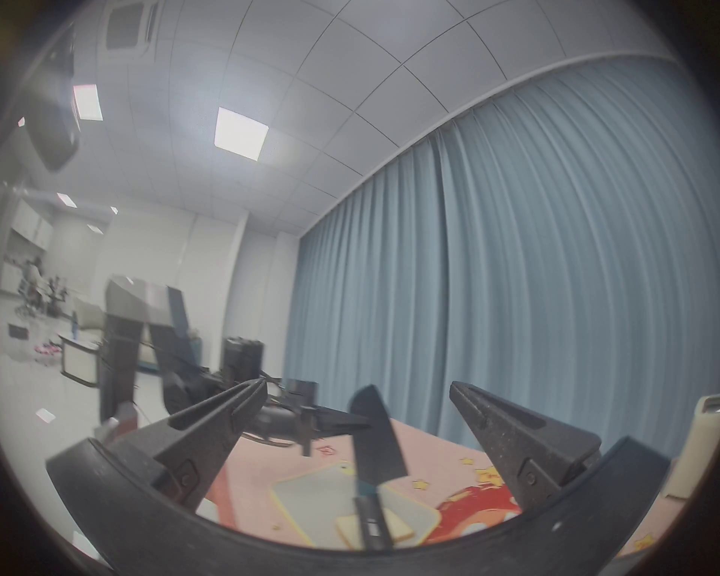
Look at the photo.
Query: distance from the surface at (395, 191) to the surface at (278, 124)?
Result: 4.3 feet.
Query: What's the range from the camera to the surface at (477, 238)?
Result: 3.2 feet.
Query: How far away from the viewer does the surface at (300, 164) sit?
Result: 6.3 feet.
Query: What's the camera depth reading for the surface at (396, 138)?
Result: 5.1 feet.
